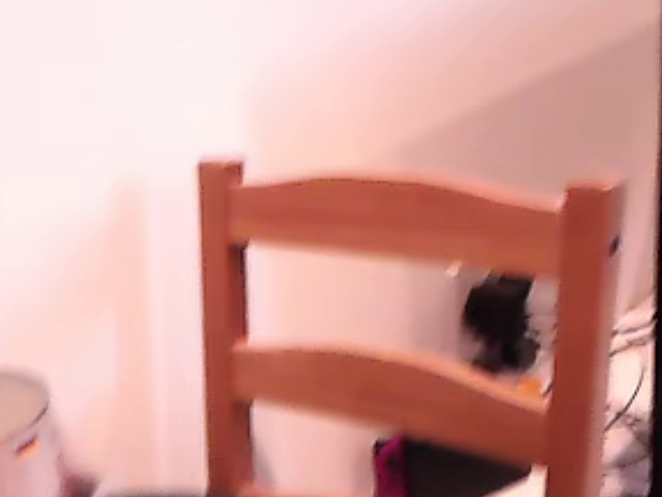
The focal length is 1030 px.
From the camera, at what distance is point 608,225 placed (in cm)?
62.5

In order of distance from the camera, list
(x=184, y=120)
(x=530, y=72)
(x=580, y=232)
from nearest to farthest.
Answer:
(x=580, y=232), (x=184, y=120), (x=530, y=72)

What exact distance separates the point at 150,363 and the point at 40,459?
0.342 metres

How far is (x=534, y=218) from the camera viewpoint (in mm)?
656

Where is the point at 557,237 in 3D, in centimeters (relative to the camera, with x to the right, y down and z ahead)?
(13.6, -0.6, 64.9)

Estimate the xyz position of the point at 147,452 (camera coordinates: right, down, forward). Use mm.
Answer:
(-160, 178, 887)

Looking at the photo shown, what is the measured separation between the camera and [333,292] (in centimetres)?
103.1

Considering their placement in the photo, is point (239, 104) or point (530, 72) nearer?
point (239, 104)

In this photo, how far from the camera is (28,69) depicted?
74.5 cm

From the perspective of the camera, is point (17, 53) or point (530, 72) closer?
point (17, 53)

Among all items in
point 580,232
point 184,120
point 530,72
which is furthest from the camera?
point 530,72

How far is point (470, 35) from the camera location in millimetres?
1176

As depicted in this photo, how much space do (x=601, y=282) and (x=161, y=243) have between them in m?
0.385

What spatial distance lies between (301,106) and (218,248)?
0.754ft

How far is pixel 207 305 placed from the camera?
0.819 m

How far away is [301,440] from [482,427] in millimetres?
347

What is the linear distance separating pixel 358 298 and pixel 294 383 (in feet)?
0.910

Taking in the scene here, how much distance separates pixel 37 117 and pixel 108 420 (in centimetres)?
25.8

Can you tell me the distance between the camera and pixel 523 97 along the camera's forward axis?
1.282m

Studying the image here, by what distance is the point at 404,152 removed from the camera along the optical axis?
3.671 feet

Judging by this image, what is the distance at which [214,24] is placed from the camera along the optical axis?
0.879m

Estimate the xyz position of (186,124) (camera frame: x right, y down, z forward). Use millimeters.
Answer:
(-121, -103, 873)
